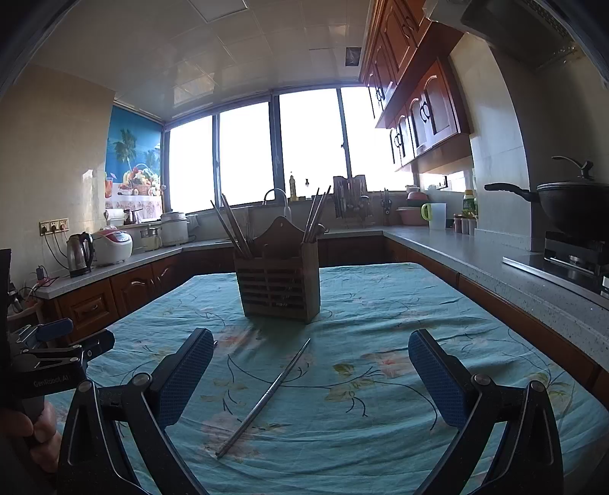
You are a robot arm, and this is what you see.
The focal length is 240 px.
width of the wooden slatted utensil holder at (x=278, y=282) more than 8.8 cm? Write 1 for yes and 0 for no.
1

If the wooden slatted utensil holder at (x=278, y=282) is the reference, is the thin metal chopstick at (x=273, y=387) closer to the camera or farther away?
Closer.

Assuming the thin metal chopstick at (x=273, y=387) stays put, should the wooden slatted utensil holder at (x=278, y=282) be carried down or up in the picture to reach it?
Down.

